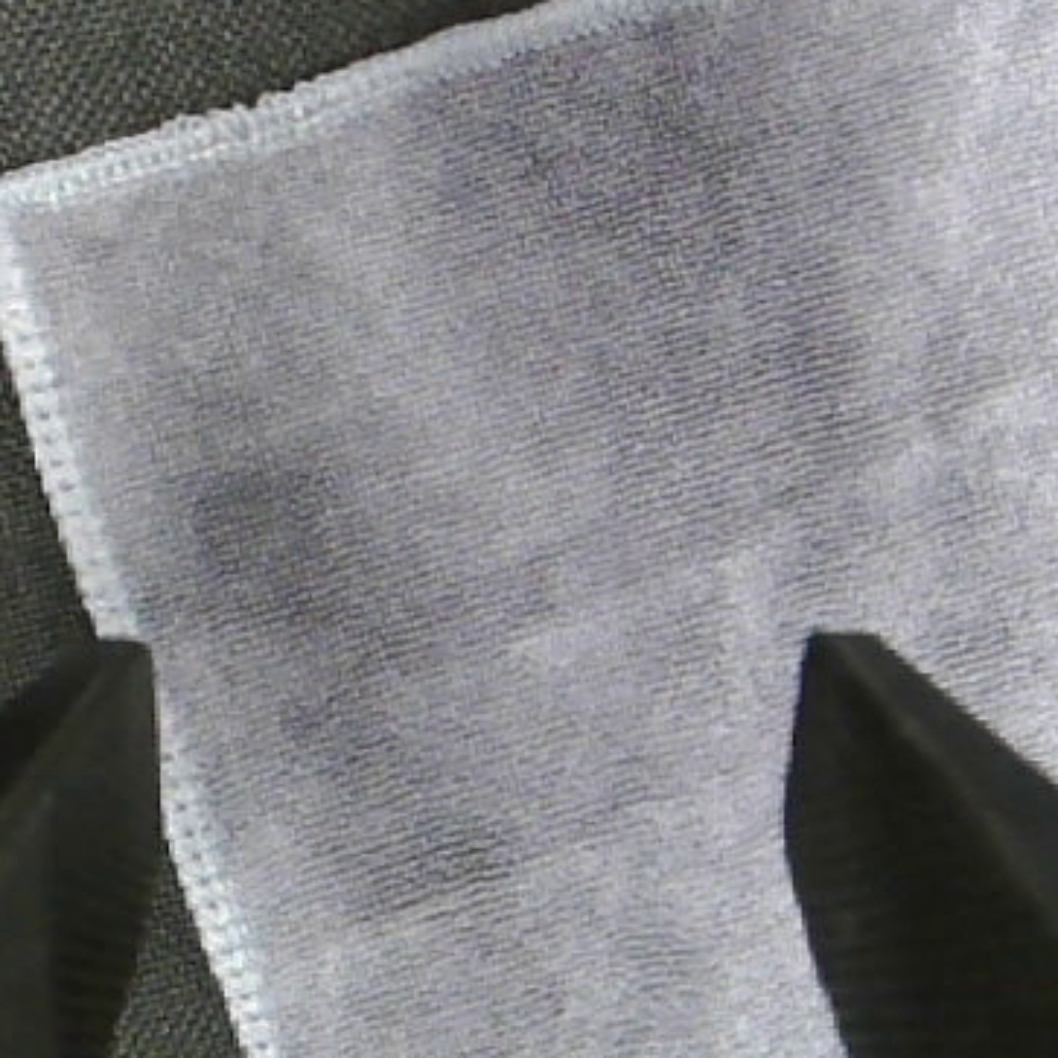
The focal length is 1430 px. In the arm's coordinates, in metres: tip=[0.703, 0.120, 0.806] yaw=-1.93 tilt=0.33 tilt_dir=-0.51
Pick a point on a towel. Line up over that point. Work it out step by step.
Towel: at (715, 397)
Where the gripper would land: (432, 570)
Offset right in the picture ≈ 0.039 m
Offset up in the picture ≈ 0.024 m
Picture right, in the arm's axes = (cos(yaw), sin(yaw)) = (cos(-1.93), sin(-1.93)) = (-0.352, -0.936)
Picture up, in the arm's axes = (-sin(yaw), cos(yaw)) = (0.936, -0.352)
Move = offset right × picture right + offset up × picture up = 0.039 × (-0.352, -0.936) + 0.024 × (0.936, -0.352) = (0.009, -0.045) m
New position = tip + move = (0.703, 0.120) + (0.009, -0.045) = (0.712, 0.075) m
Distance to move = √(0.009² + (-0.045)²) = 0.046 m
Lined up before moving (within 0.02 m)? 0.046 ≥ 0.02, so no
